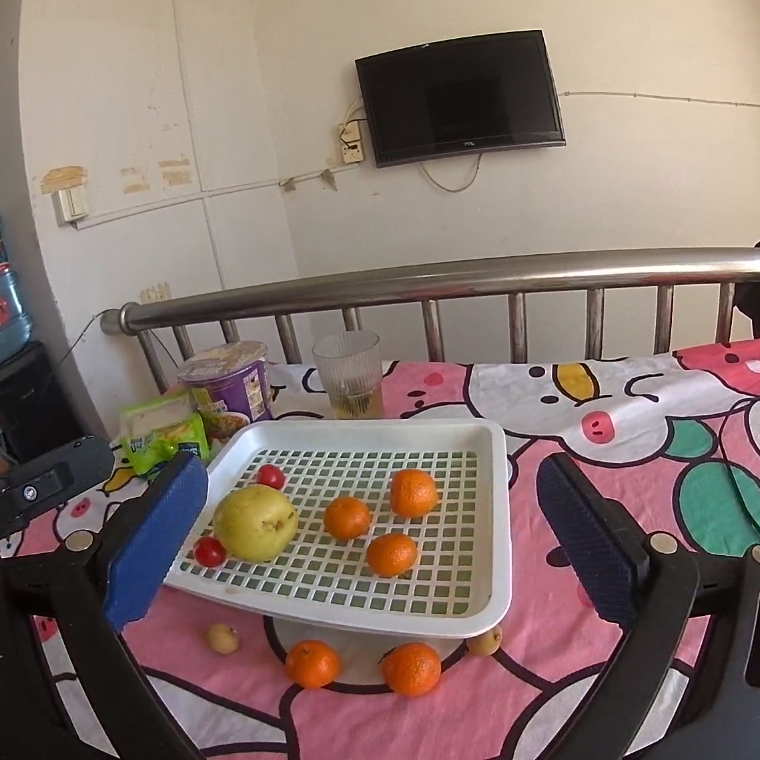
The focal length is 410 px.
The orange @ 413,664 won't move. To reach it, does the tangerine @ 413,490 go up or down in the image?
down

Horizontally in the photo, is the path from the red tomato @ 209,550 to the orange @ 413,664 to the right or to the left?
right

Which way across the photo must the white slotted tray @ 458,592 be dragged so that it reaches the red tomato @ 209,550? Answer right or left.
left

